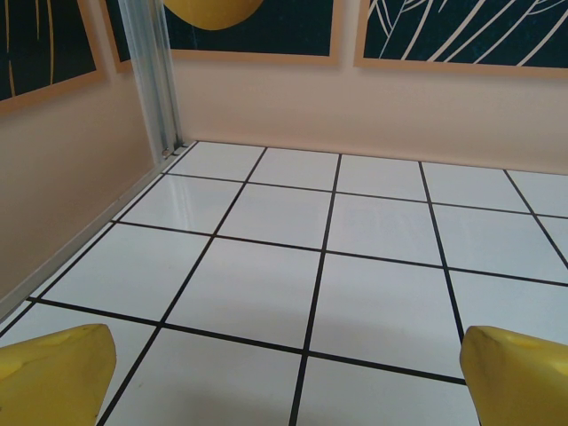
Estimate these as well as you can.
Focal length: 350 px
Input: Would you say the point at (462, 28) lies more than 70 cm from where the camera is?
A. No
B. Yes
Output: A
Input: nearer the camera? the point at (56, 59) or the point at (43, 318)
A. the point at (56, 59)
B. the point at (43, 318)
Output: B
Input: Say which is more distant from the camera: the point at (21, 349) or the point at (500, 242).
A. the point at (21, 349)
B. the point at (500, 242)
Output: B
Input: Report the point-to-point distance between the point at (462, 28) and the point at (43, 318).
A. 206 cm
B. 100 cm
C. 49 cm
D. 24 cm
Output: C
